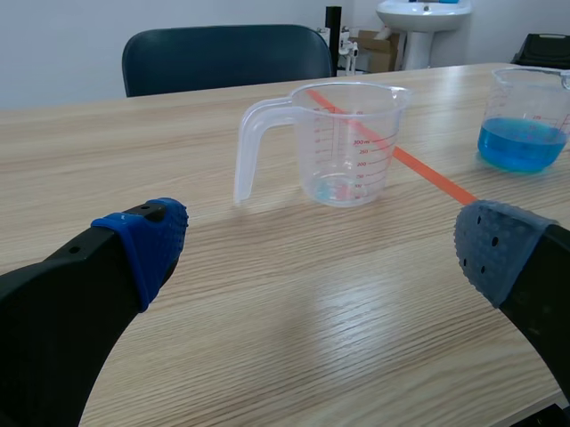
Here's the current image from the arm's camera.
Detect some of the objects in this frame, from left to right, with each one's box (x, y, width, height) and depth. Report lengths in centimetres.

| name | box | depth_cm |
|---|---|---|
| dark blue chair | [123, 25, 209, 72] | 65.7 |
| clear plastic measuring cup | [234, 82, 177, 124] | 25.0 |
| orange tape strip | [306, 90, 170, 115] | 31.6 |
| cardboard box | [350, 30, 50, 43] | 223.0 |
| white pedestal sink | [377, 0, 95, 69] | 195.0 |
| clear plastic measuring cup | [478, 68, 92, 104] | 32.5 |

